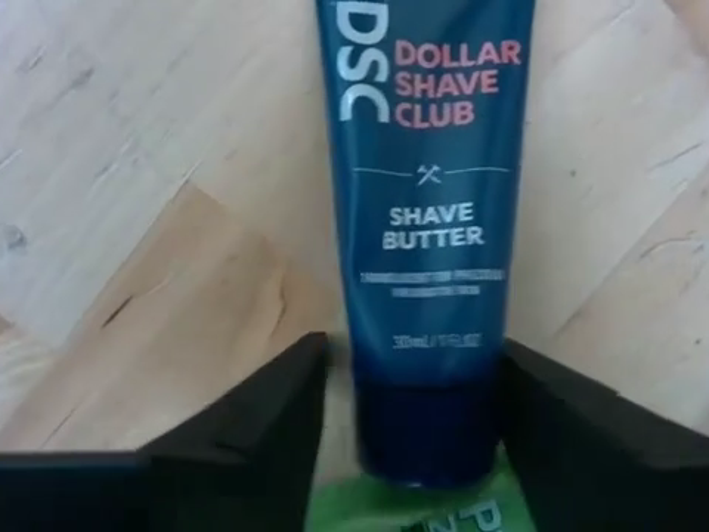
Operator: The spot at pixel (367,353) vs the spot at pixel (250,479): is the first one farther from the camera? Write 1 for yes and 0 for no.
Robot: 1
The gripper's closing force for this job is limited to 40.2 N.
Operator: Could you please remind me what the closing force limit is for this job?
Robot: 40.2 N
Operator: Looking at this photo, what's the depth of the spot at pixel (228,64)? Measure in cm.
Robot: 9.4 cm.
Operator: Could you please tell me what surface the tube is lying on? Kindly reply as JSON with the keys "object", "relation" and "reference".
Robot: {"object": "tube", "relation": "on", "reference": "light wooden surface"}
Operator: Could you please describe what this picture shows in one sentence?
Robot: A blue Dollar Shave Club shave butter tube lies on a light wooden surface between two dark gripper fingers, with part of a green item with pale lettering at the bottom edge.
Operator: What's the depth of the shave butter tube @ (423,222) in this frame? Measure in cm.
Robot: 8.3 cm.
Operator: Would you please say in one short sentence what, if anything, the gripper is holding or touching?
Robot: The gripper's dark fingers appear to be at either side of the tube's cap, though it isn't clear whether they are gripping it.
